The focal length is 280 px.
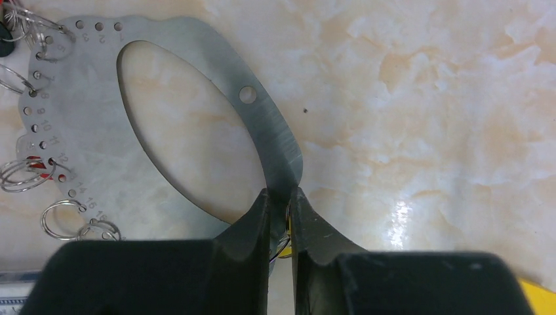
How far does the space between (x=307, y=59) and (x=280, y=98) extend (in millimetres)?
25

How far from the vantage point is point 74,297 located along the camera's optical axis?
0.030m

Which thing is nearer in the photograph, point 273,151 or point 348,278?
point 348,278

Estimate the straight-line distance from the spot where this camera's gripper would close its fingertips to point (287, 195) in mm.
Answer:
5

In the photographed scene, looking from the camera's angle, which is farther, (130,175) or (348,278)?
(130,175)

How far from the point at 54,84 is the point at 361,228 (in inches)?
7.13

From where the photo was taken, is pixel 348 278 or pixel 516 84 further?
pixel 516 84

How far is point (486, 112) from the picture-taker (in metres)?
0.153

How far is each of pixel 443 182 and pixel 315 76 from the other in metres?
0.091

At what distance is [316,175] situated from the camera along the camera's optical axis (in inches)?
6.08

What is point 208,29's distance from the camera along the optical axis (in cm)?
14.6

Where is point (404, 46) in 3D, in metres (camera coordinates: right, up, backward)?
(0.065, 0.059, -0.150)

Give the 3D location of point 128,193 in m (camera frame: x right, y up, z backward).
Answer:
(-0.084, -0.020, -0.153)

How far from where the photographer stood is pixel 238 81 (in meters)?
0.148

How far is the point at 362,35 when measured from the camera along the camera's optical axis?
5.89 inches

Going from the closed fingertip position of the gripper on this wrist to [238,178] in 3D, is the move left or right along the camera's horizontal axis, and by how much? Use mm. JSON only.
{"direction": "left", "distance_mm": 24}

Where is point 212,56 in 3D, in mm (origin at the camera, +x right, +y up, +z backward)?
(-37, 53, -147)

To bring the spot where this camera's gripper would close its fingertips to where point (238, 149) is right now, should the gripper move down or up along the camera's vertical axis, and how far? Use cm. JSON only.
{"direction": "up", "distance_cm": 2.3}

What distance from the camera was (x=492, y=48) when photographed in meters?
0.151

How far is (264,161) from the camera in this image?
0.152 metres

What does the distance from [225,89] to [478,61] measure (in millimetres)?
137

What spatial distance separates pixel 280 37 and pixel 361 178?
8.7cm

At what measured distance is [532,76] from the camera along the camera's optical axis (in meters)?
0.152

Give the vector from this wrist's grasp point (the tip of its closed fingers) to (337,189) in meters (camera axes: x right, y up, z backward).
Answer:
(0.030, 0.002, -0.006)

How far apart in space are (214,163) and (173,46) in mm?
64
